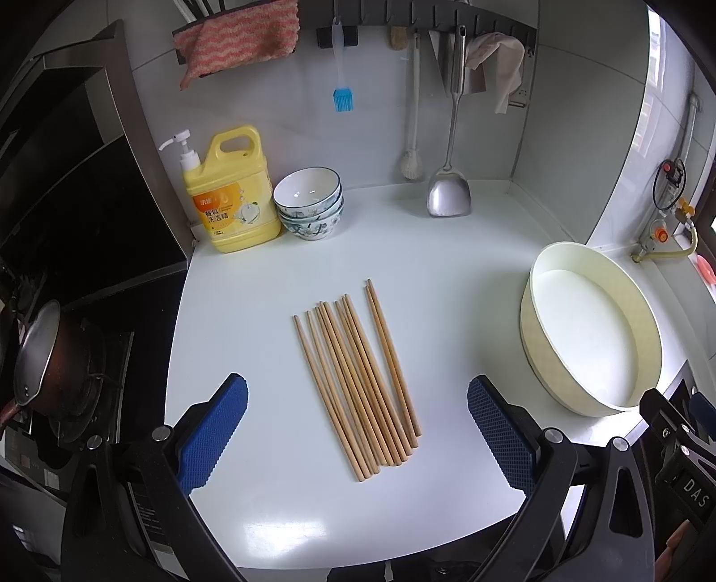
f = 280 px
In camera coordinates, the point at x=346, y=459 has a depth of 27.0 cm.
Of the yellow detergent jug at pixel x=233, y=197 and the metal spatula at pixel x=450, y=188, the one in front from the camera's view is the yellow detergent jug.
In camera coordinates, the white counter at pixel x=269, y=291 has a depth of 42.0 cm.
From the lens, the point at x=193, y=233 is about 50.0 cm away.
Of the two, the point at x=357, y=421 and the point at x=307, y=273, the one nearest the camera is the point at x=357, y=421.
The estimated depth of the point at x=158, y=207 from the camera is 36.6 cm.
